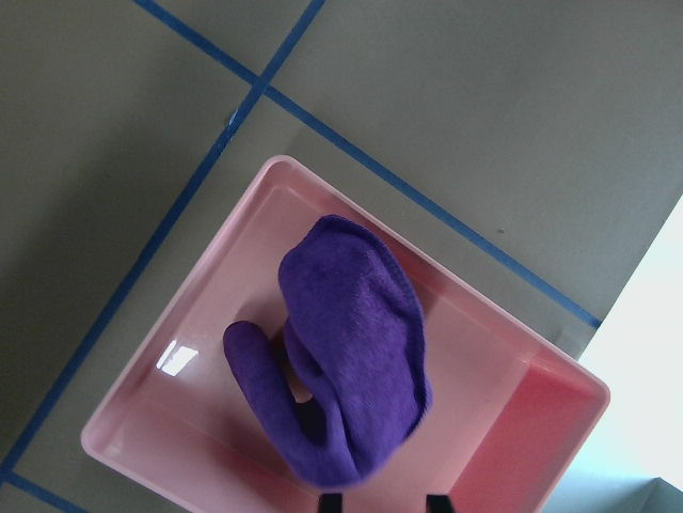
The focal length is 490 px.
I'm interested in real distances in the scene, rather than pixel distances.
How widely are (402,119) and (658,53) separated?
27.5cm

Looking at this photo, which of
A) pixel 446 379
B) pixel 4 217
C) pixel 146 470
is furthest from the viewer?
pixel 446 379

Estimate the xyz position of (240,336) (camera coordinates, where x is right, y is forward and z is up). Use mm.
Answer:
(-88, 424, -70)

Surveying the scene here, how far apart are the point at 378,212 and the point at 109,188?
0.778 feet

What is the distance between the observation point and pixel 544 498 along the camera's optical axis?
0.387 metres

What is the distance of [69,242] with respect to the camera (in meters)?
0.422

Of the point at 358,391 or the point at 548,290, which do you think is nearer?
the point at 358,391

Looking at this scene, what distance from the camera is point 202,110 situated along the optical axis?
1.414 ft

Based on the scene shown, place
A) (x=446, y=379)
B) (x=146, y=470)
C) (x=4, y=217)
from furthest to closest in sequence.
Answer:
1. (x=446, y=379)
2. (x=4, y=217)
3. (x=146, y=470)

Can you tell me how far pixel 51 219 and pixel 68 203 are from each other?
2.0 centimetres

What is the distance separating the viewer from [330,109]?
44.8cm

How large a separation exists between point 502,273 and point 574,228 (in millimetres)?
88

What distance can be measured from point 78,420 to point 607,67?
0.596m

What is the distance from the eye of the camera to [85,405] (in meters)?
0.433

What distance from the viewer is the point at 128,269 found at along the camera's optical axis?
43.1 centimetres

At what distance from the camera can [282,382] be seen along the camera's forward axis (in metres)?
0.393

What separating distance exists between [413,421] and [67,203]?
334 mm

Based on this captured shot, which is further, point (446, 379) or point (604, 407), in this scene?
point (446, 379)

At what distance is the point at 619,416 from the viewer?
0.512 m

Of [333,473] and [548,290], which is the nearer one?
[333,473]

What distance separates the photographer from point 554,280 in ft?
1.616

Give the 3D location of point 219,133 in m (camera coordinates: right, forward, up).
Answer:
(-0.109, 0.434, 0.107)

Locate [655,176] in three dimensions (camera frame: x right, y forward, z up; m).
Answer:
(0.319, 0.502, 0.080)
